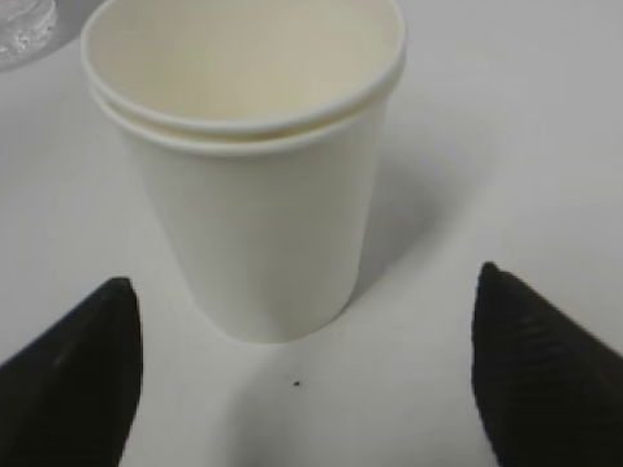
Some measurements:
distance camera to the spot at (18, 400): 8.0cm
depth reading for the spot at (65, 40): 30.5cm
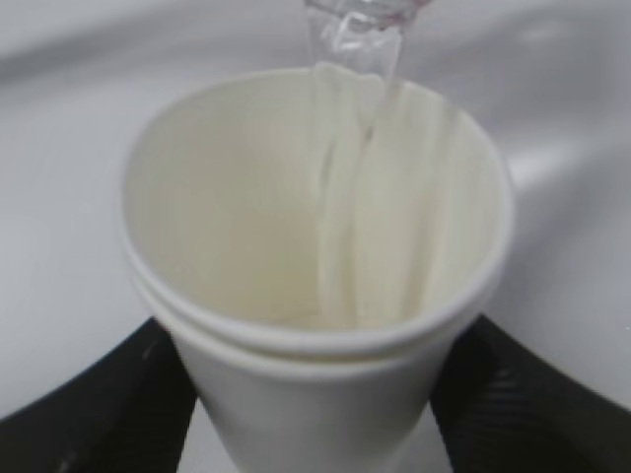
distance camera to the spot at (28, 295): 22.6cm
depth reading for the spot at (262, 145): 11.5cm
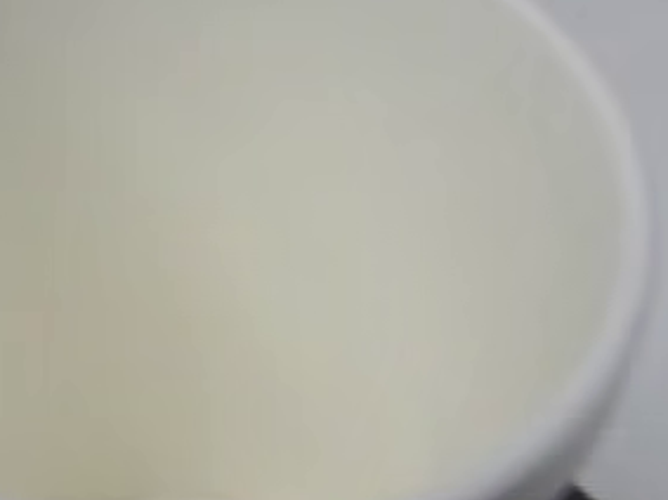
distance camera to the spot at (518, 104): 9.5cm
depth reading for the spot at (239, 260): 12.6cm
